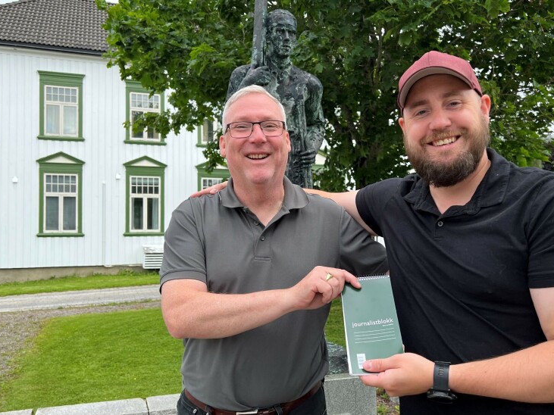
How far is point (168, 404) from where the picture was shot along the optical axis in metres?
4.59

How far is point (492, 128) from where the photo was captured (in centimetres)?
836

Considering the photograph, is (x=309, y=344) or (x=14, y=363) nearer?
(x=309, y=344)

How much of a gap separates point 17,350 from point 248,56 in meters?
6.45

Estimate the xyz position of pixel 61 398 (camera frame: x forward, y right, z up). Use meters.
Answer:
(6.62, -2.60, -2.31)

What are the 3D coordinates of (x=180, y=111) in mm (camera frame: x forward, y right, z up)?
(12132, -2149, 2148)

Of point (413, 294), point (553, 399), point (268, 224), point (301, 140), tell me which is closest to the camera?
point (553, 399)

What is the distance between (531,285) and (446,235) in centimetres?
34

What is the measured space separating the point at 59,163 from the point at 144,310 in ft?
34.5

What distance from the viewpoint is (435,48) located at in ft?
26.3

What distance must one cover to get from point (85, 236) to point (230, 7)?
1428 cm

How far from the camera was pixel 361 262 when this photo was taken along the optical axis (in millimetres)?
2428

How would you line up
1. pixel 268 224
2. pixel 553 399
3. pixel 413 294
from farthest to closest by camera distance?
1. pixel 268 224
2. pixel 413 294
3. pixel 553 399

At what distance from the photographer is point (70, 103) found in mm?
21206

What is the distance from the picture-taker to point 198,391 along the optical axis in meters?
2.28

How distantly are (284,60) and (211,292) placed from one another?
3.41 metres

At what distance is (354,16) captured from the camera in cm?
799

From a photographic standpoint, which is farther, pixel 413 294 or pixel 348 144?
pixel 348 144

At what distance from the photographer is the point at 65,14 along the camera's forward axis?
23550 millimetres

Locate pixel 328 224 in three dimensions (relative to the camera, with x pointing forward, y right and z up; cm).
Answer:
(244, 24, -8)

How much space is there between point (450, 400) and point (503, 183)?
78cm

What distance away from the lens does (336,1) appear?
763cm

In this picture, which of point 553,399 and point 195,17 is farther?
point 195,17
